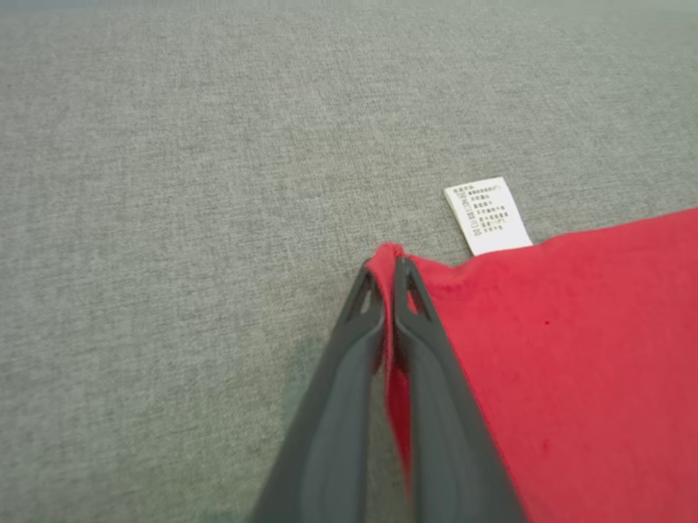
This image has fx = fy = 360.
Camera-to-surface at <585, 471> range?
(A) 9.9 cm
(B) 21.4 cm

A

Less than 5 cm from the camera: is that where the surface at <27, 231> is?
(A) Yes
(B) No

B

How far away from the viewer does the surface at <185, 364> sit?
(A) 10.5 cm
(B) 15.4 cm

A

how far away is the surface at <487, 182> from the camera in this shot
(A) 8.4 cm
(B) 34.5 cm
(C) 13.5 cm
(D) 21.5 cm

C

